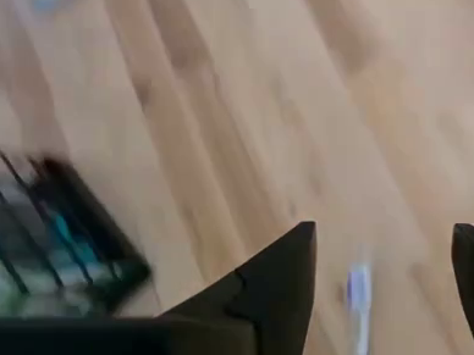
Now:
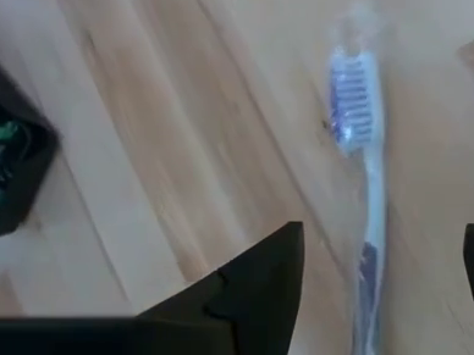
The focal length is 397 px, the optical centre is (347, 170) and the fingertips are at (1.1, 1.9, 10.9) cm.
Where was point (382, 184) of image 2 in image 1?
[367, 335]
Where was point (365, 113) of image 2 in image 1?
[364, 298]
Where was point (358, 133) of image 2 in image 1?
[360, 308]
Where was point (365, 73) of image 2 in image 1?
[364, 276]
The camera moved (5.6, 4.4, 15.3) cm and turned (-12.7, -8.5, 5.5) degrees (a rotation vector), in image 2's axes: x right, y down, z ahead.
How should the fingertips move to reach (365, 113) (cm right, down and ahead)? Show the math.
Match in image 1: (364, 298)
Lens distortion: small
Without the rotation = (364, 298) rotated by (12.7, 8.5, -5.5) degrees = (430, 202)
Disparity in y = 202 - 113 = 89 px
Pixels from centre = 202 - 170 = 32 px
Depth = (focal length × move down - pixels from centre × move ahead) / disparity = (397 × 4.4 - 32 × 15.3) / 89 = (1746.8 - 489.6) / 89 = 1257.2 / 89 = 14.1 cm
Right of the camera = (x - centre x) × depth / focal length = (365 - 347) × 14.1 / 397 = 0.6 cm
Down from the camera = (y - centre y) × depth / focal length = (113 - 170) × 14.1 / 397 = -2.0 cm
Offset = (right, down, depth) - fingertips = (0.6, -2.0, 14.1) - (1.1, 1.9, 10.9) = (-0.5, -3.9, 3.2) cm
If I closed now, would that point be between the fingertips? no
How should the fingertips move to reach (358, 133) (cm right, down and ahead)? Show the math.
Match in image 1: (360, 308)
Lens distortion: small
Without the rotation = (360, 308) rotated by (12.7, 8.5, -5.5) degrees = (426, 212)
Disparity in y = 212 - 133 = 79 px
Pixels from centre = 212 - 170 = 42 px
Depth = (focal length × move down - pixels from centre × move ahead) / disparity = (397 × 4.4 - 42 × 15.3) / 79 = (1746.8 - 642.6) / 79 = 1104.2 / 79 = 14.0 cm
Right of the camera = (x - centre x) × depth / focal length = (358 - 347) × 14.0 / 397 = 0.4 cm
Down from the camera = (y - centre y) × depth / focal length = (133 - 170) × 14.0 / 397 = -1.3 cm
Offset = (right, down, depth) - fingertips = (0.4, -1.3, 14.0) - (1.1, 1.9, 10.9) = (-0.7, -3.2, 3.1) cm
If I closed now, would that point be between the fingertips? no
